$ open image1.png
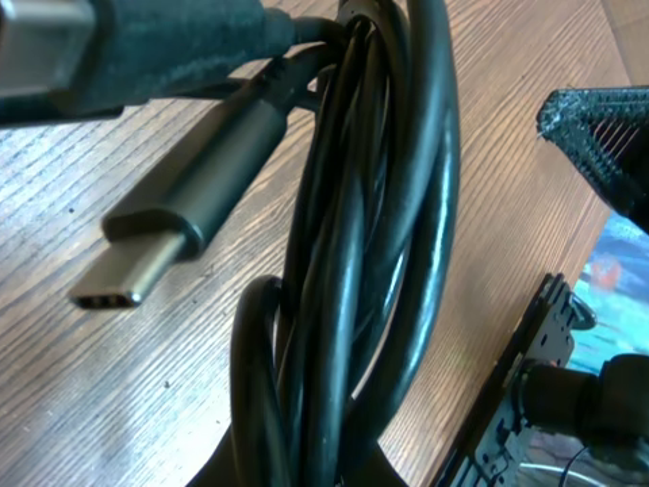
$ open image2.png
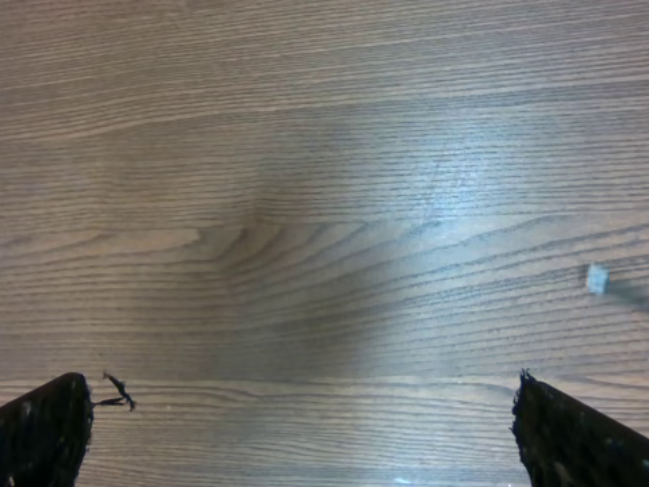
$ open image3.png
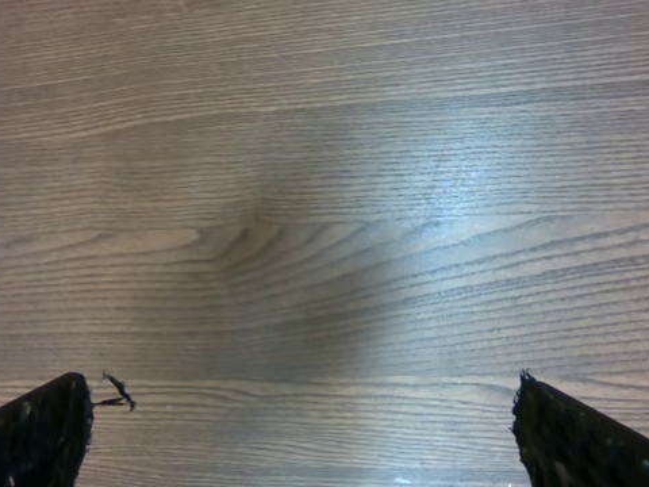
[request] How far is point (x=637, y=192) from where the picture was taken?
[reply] 0.321 meters.
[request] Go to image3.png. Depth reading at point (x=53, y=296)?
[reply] 0.360 meters.
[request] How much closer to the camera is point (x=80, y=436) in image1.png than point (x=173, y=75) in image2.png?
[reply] 0.094 meters.
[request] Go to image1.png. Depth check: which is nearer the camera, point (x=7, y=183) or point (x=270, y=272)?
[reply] Point (x=7, y=183).
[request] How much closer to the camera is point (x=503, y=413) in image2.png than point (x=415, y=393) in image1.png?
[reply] 0.074 meters.
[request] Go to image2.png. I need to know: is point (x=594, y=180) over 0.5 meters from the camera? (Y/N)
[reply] N.
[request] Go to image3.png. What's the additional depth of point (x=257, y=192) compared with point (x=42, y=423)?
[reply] 0.267 meters.
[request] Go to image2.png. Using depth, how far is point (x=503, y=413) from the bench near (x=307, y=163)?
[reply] 0.241 meters.
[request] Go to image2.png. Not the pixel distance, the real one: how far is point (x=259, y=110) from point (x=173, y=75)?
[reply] 0.075 meters.
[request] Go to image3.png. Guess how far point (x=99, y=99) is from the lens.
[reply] 0.350 meters.
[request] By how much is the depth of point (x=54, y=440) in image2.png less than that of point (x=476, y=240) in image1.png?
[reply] 0.391 meters.
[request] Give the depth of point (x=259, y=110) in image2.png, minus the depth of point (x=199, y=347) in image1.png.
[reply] 0.046 meters.
